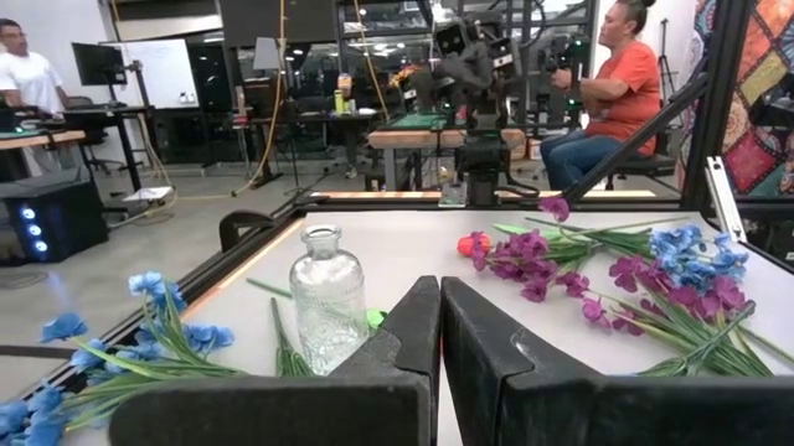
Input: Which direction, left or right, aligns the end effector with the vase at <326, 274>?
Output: Should be left.
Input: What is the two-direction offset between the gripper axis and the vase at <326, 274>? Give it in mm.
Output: Aligning the claw with the vase at <326, 274> in the tool frame takes 74 millimeters to the left and 99 millimeters down.
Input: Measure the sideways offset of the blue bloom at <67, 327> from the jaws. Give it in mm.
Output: For the blue bloom at <67, 327>: 284 millimeters to the left.
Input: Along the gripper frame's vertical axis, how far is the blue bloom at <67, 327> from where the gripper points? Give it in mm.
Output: For the arm to point straight at the blue bloom at <67, 327>, its up/down shift in the gripper's own frame is 133 millimeters down.
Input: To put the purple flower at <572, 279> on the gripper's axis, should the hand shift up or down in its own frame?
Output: For pointing at the purple flower at <572, 279>, the required vertical shift in the tool frame is down.
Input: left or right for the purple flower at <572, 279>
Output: Right, I think.
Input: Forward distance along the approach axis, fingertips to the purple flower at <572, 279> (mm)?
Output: It's 324 millimeters.
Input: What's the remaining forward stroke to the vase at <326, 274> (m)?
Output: The vase at <326, 274> is 0.210 meters ahead.
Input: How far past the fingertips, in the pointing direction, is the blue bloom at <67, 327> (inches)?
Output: The blue bloom at <67, 327>: 7.1 inches.
